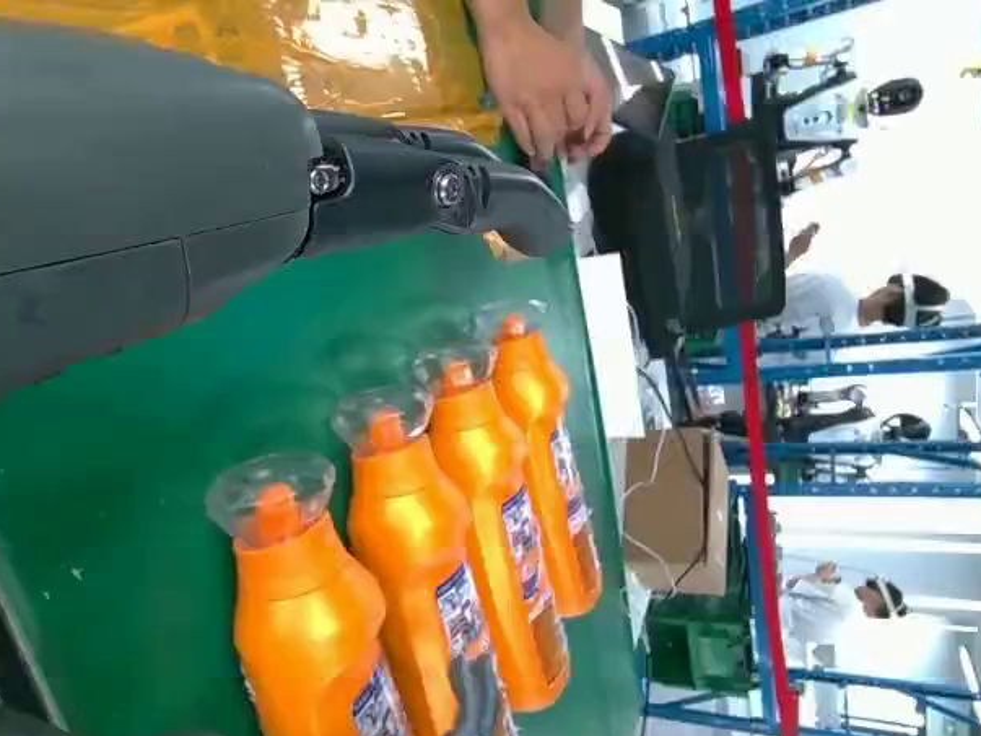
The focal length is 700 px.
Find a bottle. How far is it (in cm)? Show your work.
Location: (311, 606)
Edges: (234, 641), (384, 608)
Size in the image = sqrt((384 - 234)^2 + (641 - 608)^2) = 154 px
True size: about 7.4 cm
Depth = focal length * true size / size in the image = 700 * 7.4 / 154 = 33.6 cm
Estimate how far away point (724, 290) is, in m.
1.70
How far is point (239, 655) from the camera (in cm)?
34.4
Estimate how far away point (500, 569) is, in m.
0.52
